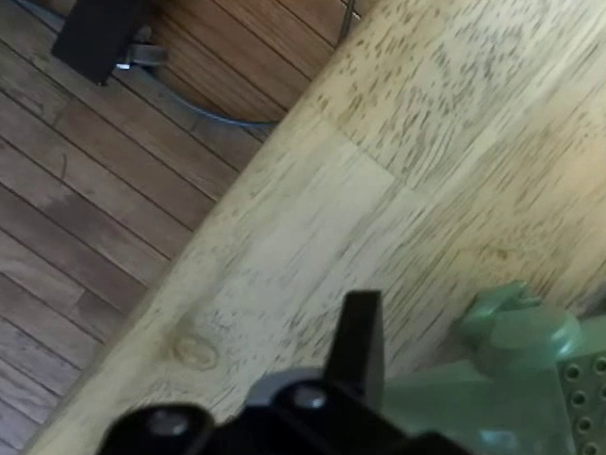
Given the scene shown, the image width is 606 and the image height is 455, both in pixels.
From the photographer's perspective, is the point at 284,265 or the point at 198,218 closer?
the point at 284,265

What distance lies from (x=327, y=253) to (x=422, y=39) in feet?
0.240

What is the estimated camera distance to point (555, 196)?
0.239 m

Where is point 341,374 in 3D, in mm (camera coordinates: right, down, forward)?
(6, 23, 126)

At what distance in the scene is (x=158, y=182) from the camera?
1.200m

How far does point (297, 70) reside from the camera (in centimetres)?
113.6

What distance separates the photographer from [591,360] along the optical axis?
0.648ft

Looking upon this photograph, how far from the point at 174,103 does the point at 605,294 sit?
982 millimetres

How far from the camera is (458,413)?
0.702ft

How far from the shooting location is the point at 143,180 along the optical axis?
1.201 m

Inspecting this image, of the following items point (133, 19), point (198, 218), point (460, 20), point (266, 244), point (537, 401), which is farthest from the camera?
point (198, 218)

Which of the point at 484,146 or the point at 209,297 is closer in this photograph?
the point at 484,146

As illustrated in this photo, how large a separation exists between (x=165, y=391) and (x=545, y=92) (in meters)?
0.157

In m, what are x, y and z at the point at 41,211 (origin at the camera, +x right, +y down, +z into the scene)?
(-0.374, -0.023, 1.234)

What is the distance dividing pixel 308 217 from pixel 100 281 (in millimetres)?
1050

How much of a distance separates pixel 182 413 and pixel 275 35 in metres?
1.051

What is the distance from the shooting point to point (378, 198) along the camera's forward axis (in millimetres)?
246

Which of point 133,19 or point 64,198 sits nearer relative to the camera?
point 133,19

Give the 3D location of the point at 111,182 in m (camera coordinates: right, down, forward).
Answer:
(-0.271, -0.065, 1.208)

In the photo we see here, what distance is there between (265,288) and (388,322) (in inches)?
1.61

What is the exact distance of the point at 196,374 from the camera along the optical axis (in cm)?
26.8

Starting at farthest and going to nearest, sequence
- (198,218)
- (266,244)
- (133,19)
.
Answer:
(198,218) > (133,19) > (266,244)

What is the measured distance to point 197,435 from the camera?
0.110m
